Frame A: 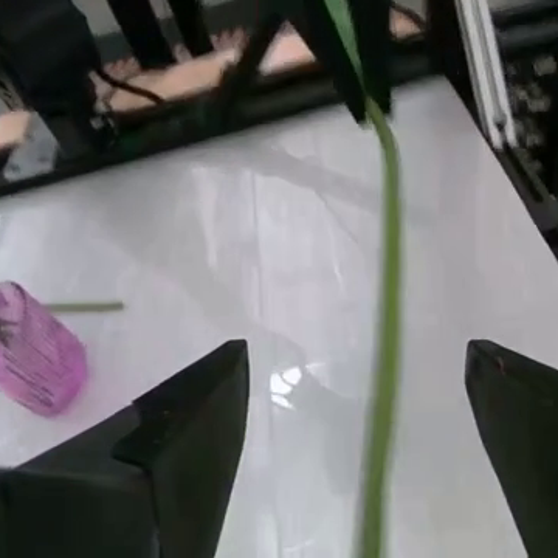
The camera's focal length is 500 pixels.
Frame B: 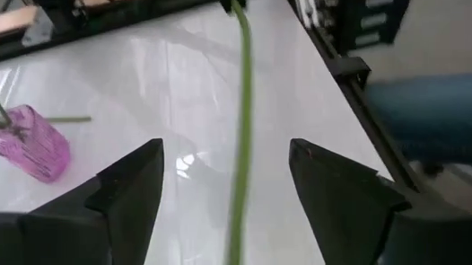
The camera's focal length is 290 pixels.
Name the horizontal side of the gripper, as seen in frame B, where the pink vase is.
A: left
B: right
A
